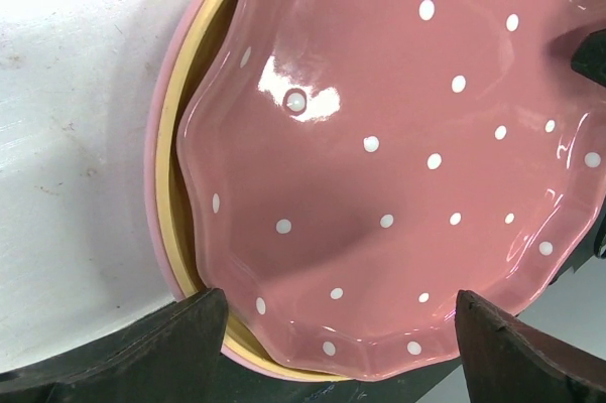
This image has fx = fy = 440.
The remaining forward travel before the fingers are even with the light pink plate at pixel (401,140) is 6 centimetres.
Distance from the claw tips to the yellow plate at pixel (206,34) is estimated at 9 centimetres.
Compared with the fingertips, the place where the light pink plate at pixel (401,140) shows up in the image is higher.
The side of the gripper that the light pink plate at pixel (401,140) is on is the right.
